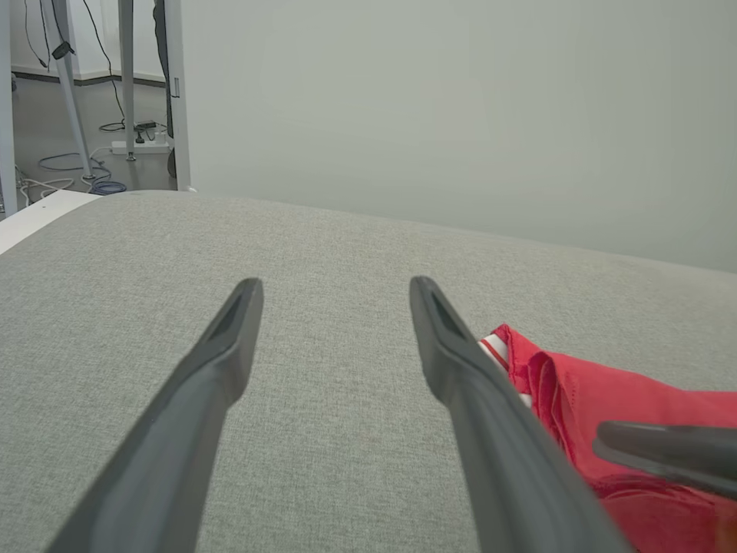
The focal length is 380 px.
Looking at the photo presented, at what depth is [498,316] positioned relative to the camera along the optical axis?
1.169ft

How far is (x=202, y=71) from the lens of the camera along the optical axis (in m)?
0.632

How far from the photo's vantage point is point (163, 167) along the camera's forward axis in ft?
4.793

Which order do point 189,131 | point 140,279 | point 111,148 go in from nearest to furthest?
point 140,279 < point 189,131 < point 111,148

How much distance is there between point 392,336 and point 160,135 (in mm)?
1845

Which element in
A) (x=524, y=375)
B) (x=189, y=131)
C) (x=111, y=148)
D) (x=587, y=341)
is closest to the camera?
(x=524, y=375)

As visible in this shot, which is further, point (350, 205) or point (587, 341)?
point (350, 205)

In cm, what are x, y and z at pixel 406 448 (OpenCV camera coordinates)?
(2.3, 10.6, 23.7)

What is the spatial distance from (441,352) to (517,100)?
2.254 ft

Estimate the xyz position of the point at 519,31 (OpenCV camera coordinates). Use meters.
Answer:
(0.235, -0.382, 0.593)

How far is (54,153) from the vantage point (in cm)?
141.4

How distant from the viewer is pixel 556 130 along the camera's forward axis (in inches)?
26.50

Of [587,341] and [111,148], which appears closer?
[587,341]

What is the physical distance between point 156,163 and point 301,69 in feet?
3.855

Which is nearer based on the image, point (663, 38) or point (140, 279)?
point (140, 279)

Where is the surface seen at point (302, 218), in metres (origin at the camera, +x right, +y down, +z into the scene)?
(-0.084, -0.074, 0.467)

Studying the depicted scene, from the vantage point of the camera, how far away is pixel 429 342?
8.9 cm

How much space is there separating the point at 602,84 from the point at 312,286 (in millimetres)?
609

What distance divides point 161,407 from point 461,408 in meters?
0.057

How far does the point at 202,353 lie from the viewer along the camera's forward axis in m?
0.076

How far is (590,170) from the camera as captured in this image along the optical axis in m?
0.710

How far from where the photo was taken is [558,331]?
355 mm

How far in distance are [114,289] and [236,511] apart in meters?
0.213
